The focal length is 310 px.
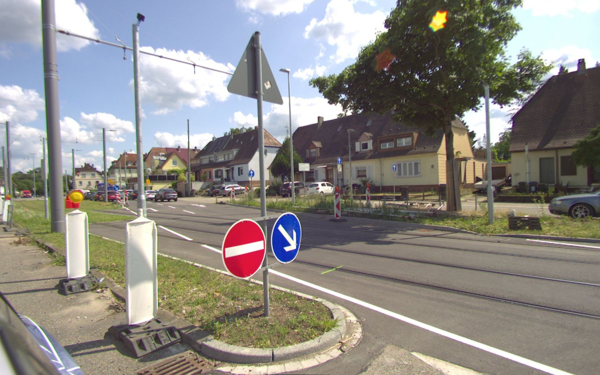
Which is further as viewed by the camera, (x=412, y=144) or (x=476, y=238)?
(x=412, y=144)

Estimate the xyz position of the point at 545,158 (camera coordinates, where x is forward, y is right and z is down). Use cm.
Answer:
(2235, 1795, -194)

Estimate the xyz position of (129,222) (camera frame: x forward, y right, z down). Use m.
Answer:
(15.61, -8.31, 1.76)

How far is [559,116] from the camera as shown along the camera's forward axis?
22816 millimetres

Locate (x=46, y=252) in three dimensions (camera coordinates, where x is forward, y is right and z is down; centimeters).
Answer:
(765, -610, 157)

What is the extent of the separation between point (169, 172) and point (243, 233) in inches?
2484

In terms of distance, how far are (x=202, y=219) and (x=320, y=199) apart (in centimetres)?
663

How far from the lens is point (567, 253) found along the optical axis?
6290 millimetres

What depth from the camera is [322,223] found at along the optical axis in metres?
13.0

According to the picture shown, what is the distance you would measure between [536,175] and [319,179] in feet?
68.2

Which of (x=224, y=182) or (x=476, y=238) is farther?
(x=224, y=182)

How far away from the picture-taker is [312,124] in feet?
145

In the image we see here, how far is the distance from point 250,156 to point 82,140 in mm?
21806

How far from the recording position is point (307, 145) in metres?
41.5

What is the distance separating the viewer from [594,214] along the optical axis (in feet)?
29.6

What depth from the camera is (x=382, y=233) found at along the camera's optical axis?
9.28 m

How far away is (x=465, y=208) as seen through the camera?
13745 millimetres

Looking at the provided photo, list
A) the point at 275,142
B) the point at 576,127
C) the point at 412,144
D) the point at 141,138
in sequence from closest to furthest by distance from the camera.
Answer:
the point at 141,138, the point at 576,127, the point at 412,144, the point at 275,142

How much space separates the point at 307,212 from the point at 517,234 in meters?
9.88

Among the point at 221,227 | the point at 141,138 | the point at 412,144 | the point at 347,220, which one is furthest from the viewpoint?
the point at 412,144

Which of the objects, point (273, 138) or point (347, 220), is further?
point (273, 138)

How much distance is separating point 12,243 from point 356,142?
29.7 meters

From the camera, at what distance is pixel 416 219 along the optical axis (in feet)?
36.5
